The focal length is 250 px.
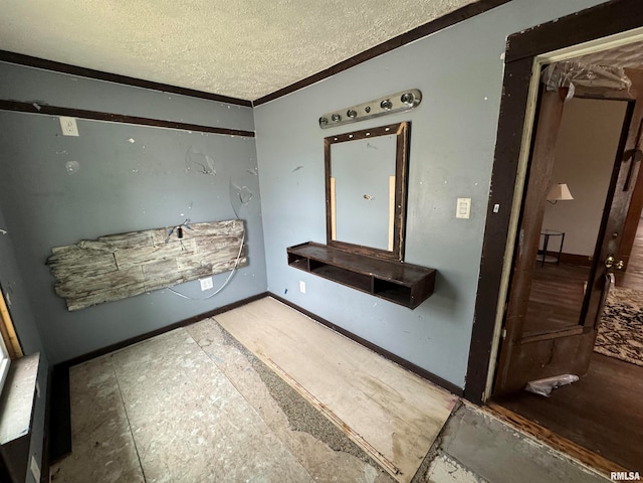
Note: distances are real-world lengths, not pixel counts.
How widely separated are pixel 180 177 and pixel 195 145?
34 centimetres

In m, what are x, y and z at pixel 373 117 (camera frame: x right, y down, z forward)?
(0.36, -0.85, 1.74)

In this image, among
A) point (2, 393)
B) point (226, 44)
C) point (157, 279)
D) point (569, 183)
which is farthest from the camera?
point (569, 183)

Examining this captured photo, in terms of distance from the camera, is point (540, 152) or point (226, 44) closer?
point (540, 152)

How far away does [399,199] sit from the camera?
1.70 m

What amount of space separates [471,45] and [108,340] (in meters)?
3.28

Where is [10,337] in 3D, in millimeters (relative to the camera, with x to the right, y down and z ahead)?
(-1701, 525, 1380)

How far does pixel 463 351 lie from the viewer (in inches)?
62.4

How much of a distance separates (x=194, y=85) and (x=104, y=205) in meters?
1.24

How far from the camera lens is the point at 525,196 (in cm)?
131

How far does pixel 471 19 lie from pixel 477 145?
61cm

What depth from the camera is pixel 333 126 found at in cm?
200

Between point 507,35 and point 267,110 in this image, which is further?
point 267,110

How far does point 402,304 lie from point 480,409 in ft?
2.59

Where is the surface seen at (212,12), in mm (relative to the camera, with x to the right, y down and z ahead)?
(-542, -1136, 1253)

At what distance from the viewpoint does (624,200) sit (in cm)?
150

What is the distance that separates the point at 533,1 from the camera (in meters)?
1.10

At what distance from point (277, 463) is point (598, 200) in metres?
5.10

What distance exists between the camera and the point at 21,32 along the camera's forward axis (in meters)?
1.37

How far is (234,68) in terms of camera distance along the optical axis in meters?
1.88

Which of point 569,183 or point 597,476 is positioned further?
point 569,183

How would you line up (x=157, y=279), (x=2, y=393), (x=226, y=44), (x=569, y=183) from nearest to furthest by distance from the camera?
(x=2, y=393), (x=226, y=44), (x=157, y=279), (x=569, y=183)

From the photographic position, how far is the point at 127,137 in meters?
2.03
